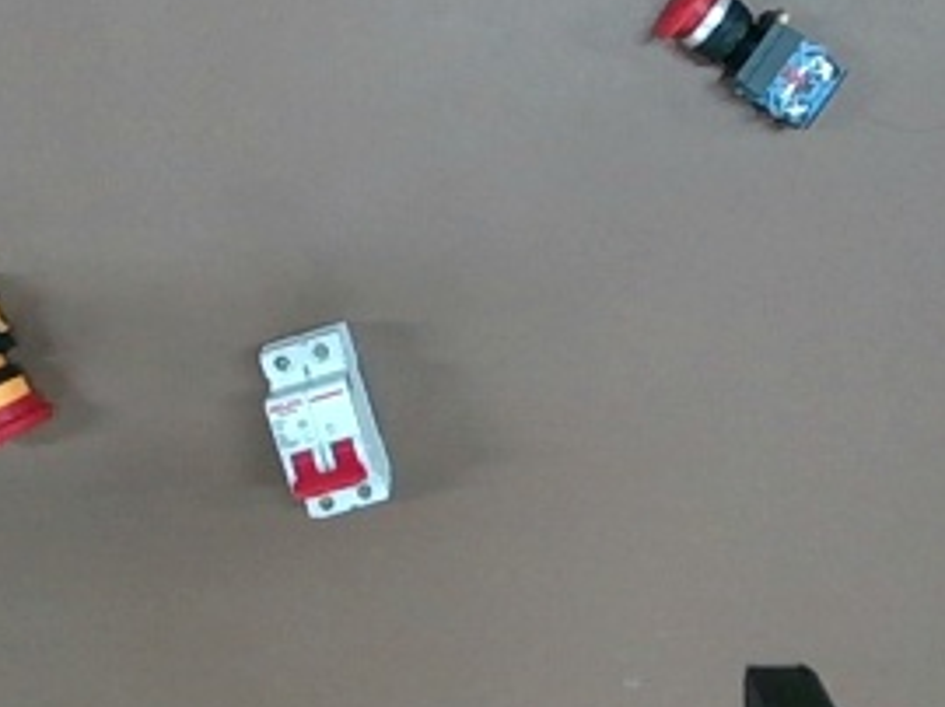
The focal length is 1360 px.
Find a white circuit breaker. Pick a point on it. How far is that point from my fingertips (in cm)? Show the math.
Where the fingertips would meet: pixel (345, 694), depth ≈ 16.4 cm
White circuit breaker: pixel (323, 407), depth ≈ 56.4 cm
Forward = object depth - fingertip depth = 56.4 - 16.4 = 40.0 cm
Right of the fingertips ≈ -3.5 cm
Down from the fingertips ≈ 2.6 cm
Total distance = √(forward² + right² + down²) = √(40.0² + (-3.5)² + 2.6²) = 40.2 cm
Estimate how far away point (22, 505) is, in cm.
63.3
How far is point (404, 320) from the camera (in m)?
0.624
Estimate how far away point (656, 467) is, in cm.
62.7
